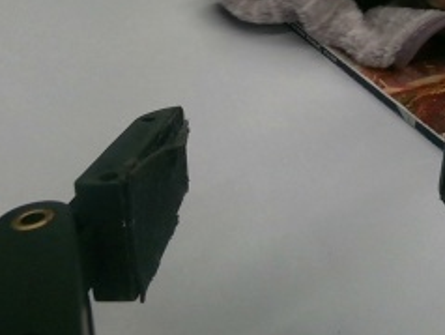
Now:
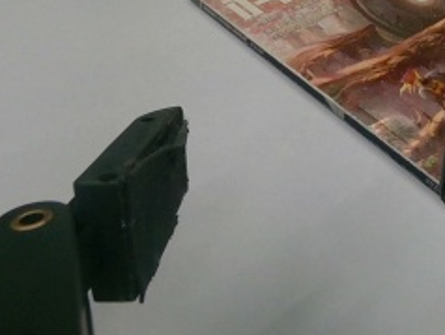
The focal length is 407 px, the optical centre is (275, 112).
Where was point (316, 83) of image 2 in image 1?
[389, 92]
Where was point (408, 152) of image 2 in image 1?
out of view
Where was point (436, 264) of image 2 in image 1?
out of view
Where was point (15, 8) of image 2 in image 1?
out of view
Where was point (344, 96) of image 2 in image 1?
[416, 106]
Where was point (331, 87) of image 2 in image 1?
[403, 96]
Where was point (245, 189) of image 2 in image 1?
[329, 179]
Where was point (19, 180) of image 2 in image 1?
hidden
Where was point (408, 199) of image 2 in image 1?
out of view
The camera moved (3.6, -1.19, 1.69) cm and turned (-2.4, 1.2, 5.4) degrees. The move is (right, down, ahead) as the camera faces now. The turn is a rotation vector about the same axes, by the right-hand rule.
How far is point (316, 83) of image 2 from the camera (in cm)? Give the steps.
Same point in image 1: (389, 92)
Lens distortion: small
With the camera's turn undone = (389, 92) rotated by (2.4, -1.2, -5.4) degrees = (377, 65)
Parallax in x = 377 − 316 = 61 px
Pixels from centre = 377 − 275 = 102 px
Depth = (focal length × move right − pixels from centre × move ahead) ÷ parallax = (407 × 3.6 − 102 × 1.69) ÷ 61 = (1465.2 − 172.38) ÷ 61 = 1292.82 ÷ 61 = 21.2 cm
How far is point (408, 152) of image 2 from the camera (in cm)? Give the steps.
Same point in image 1: out of view, so can't triangulate
Depth by eye ≈ 18.3 cm
